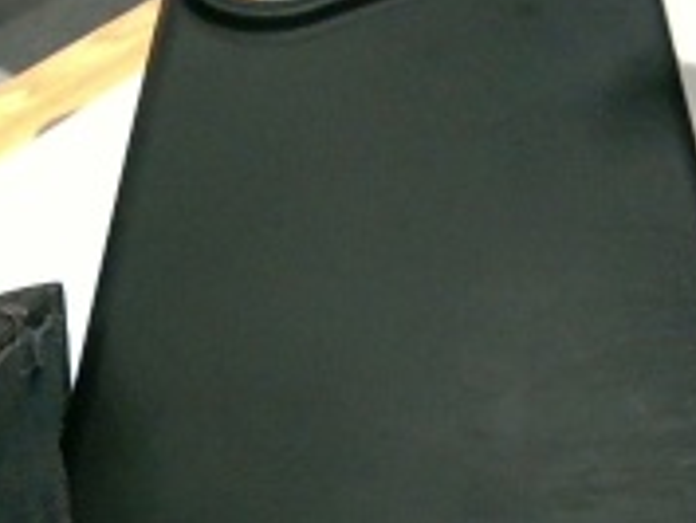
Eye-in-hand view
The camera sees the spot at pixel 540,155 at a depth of 12.3cm.
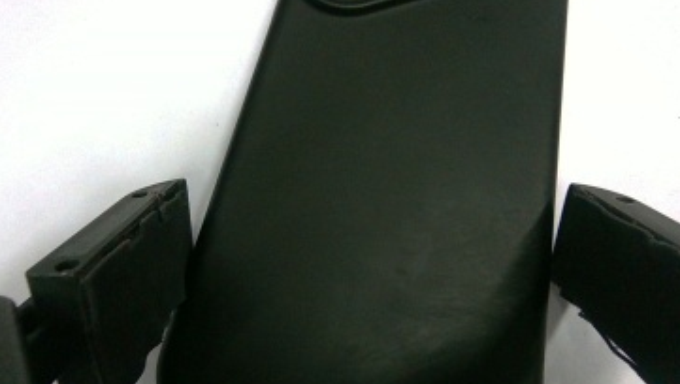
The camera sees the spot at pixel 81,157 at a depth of 10.6cm.
